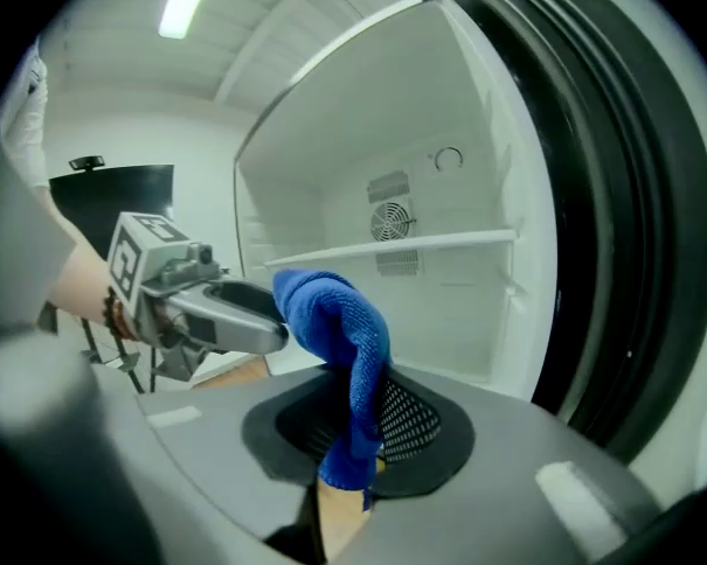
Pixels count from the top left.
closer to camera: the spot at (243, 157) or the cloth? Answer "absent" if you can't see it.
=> The cloth
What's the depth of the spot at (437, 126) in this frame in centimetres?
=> Approx. 20 cm
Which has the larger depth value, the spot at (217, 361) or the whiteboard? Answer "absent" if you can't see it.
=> absent
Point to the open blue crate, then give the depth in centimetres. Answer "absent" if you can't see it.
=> absent
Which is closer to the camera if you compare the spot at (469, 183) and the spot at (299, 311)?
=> The spot at (299, 311)
